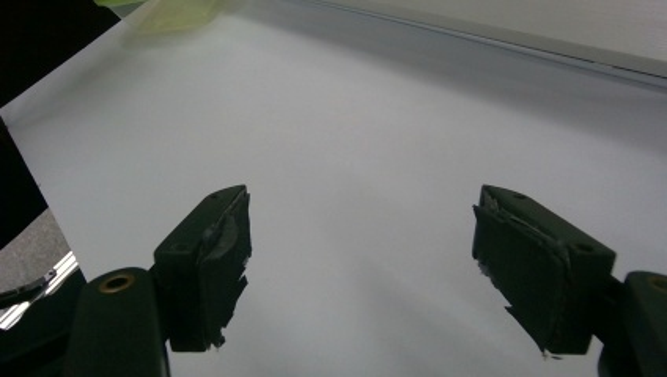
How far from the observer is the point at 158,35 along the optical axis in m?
0.395

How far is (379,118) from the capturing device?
23.5cm

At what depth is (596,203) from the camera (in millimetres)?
165

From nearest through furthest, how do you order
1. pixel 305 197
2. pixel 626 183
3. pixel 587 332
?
pixel 587 332
pixel 626 183
pixel 305 197

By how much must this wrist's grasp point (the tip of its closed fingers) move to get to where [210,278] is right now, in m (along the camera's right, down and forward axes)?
(-0.034, 0.012, -0.041)

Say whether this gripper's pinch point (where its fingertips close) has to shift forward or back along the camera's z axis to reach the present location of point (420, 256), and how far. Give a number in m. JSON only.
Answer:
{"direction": "forward", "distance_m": 0.066}

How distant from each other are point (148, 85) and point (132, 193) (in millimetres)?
135

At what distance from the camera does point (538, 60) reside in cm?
21.8

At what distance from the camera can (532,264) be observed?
0.075 metres

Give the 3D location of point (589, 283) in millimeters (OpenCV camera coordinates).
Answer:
(50, 19, 66)

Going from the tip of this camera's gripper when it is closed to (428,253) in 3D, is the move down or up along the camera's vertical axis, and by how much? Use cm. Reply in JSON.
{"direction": "down", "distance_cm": 2.8}

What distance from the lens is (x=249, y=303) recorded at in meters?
0.194

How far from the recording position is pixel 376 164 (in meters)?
0.216

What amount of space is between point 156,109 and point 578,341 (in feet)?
1.142

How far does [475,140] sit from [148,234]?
0.751 feet

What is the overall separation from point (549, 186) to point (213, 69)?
0.295 metres

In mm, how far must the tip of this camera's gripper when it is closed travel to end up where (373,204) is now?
91

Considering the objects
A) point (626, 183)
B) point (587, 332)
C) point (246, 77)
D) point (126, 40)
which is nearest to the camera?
point (587, 332)

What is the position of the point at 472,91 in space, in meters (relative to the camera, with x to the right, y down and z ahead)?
(0.091, -0.063, 0.222)

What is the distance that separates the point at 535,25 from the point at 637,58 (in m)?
0.059

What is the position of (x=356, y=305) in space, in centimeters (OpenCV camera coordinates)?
(1.2, 6.0, 17.5)

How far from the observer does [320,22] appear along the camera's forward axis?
31.4 centimetres

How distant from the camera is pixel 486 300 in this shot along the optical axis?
15.8 cm

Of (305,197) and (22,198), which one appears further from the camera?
(22,198)

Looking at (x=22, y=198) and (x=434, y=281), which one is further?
(x=22, y=198)

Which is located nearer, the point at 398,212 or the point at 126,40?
the point at 398,212

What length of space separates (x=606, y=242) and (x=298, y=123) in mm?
196
